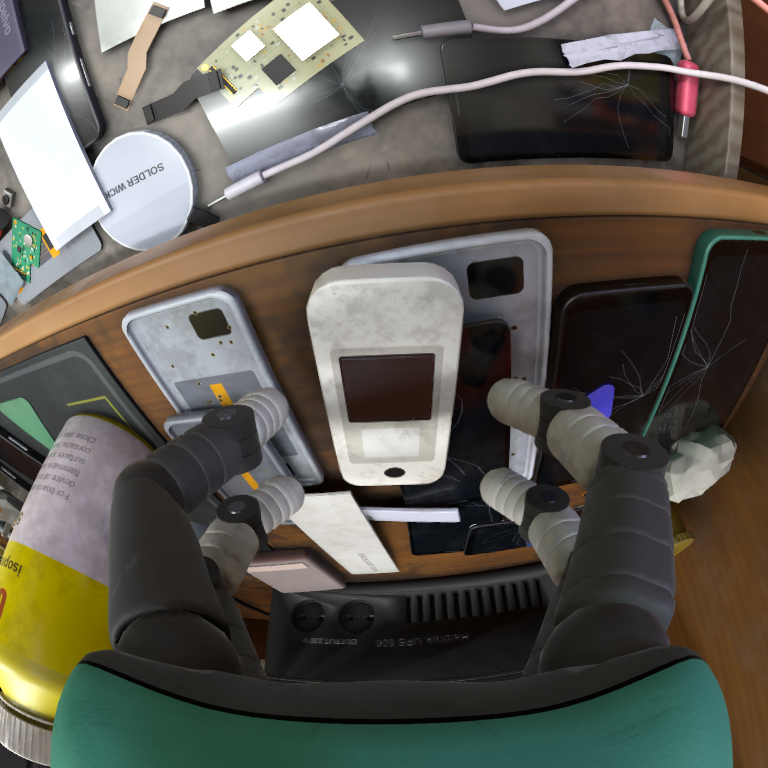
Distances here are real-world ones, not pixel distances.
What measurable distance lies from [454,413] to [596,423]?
7.6cm

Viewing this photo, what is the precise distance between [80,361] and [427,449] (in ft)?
0.567

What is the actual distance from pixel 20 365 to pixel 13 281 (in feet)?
0.347

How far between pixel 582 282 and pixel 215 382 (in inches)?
6.15

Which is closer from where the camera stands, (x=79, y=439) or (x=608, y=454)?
(x=608, y=454)

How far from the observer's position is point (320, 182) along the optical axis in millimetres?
168

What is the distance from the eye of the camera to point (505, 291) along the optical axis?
124mm

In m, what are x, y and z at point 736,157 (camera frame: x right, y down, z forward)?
(0.182, -0.117, 0.105)

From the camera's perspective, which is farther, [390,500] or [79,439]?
[390,500]

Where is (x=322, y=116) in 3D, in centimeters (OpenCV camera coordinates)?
(-2.8, -12.4, 14.2)

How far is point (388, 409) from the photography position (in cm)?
13.8

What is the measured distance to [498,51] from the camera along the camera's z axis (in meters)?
0.115

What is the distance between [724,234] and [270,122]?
204 millimetres

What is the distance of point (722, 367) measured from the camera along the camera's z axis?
0.142m

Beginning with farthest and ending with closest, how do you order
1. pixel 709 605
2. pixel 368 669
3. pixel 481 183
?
1. pixel 368 669
2. pixel 709 605
3. pixel 481 183

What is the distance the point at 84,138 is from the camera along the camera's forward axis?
0.125 meters

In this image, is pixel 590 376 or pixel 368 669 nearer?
pixel 590 376

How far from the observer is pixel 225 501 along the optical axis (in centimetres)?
12.2

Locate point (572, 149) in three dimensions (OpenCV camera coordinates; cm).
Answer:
(9.5, -11.8, 14.6)

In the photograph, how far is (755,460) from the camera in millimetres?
161

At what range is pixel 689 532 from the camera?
19.6 centimetres

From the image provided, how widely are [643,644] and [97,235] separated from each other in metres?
0.280

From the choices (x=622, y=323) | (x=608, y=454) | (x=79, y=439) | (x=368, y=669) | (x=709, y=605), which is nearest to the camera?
(x=608, y=454)
